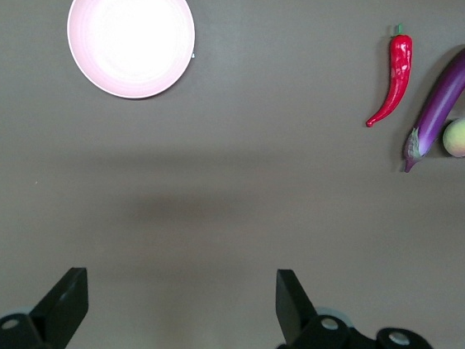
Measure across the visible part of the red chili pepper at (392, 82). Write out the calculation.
Real span ~ 14.1 cm
Edge pixels: (382, 119), (407, 35)
Span in the image = sqrt((407 - 382)**2 + (119 - 35)**2) = 88 px
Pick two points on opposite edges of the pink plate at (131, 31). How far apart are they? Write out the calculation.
Real span ~ 19.7 cm
Edge pixels: (68, 32), (194, 32)
Span in the image = 194 - 68 = 126 px
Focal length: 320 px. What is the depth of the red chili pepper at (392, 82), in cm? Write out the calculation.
Depth = focal length * real span / span in the image = 320 * 14.1 / 88 = 51.3 cm
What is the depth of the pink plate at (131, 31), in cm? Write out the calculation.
Depth = focal length * real span / span in the image = 320 * 19.7 / 126 = 50.0 cm
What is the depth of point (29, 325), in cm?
10.3
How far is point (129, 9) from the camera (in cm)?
50.5
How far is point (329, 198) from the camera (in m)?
0.596
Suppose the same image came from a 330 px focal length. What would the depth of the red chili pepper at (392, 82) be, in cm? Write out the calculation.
Depth = focal length * real span / span in the image = 330 * 14.1 / 88 = 52.9 cm
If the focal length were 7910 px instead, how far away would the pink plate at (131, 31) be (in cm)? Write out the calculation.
Depth = focal length * real span / span in the image = 7910 * 19.7 / 126 = 1236.7 cm
